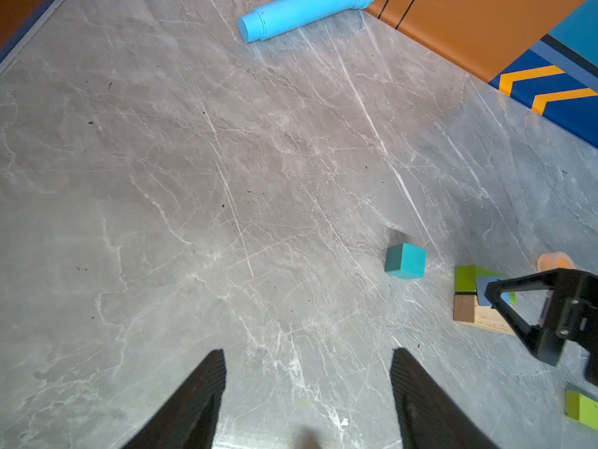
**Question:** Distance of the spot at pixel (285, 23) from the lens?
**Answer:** The camera is 31.5 cm from the spot at pixel (285, 23).

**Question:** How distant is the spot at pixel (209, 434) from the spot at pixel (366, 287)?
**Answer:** My estimate is 22.2 cm.

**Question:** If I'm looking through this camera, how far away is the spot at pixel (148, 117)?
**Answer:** 26.5 cm.

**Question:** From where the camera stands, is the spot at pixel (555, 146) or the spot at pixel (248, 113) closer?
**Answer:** The spot at pixel (248, 113) is nearer.

